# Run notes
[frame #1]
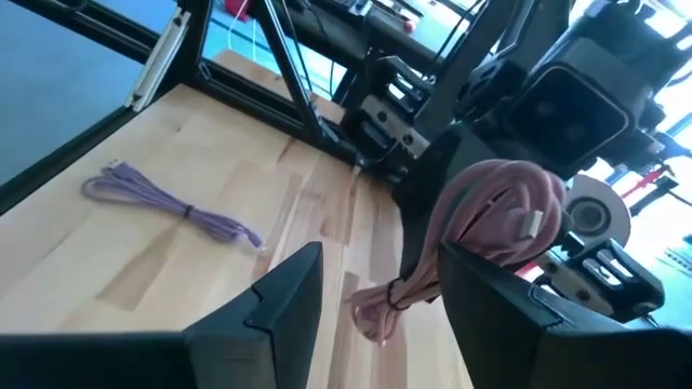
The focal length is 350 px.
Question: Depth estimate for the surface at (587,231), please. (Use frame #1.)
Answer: 47.9 cm

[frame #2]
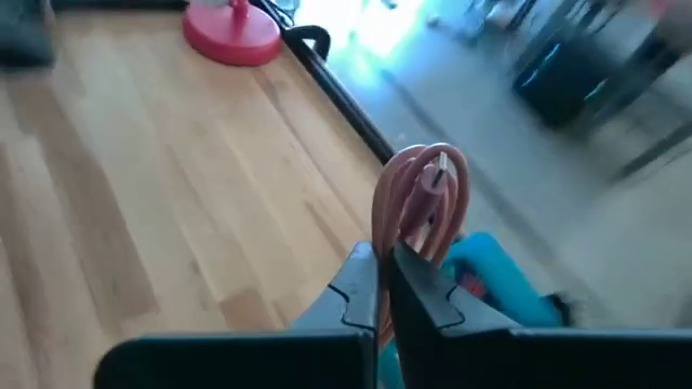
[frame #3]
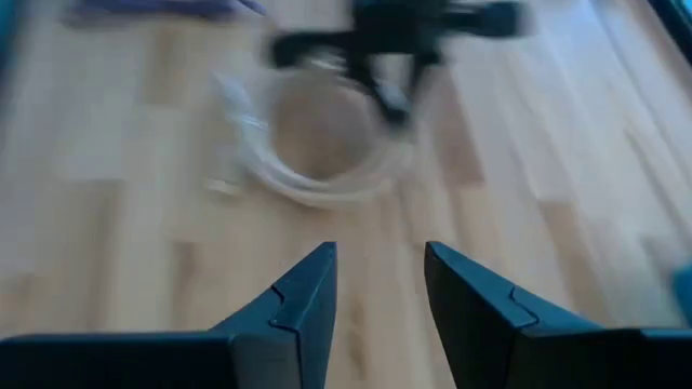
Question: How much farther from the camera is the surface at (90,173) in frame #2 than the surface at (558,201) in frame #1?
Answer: 25.8 cm

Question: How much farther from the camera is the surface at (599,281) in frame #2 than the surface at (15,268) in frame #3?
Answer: 157.1 cm

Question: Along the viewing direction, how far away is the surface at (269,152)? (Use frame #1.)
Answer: 53.0 cm

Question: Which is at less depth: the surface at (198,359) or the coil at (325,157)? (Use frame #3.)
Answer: the surface at (198,359)

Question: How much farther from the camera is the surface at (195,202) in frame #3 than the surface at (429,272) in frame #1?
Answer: 15.8 cm

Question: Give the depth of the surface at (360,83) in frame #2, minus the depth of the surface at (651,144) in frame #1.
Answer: 199.5 cm

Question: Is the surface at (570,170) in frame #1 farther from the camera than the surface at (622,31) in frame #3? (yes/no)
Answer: no

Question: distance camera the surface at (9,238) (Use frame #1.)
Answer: 29.0 cm

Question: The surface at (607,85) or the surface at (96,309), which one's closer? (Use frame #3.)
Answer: the surface at (96,309)

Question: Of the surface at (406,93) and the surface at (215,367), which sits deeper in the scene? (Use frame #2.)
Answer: the surface at (406,93)

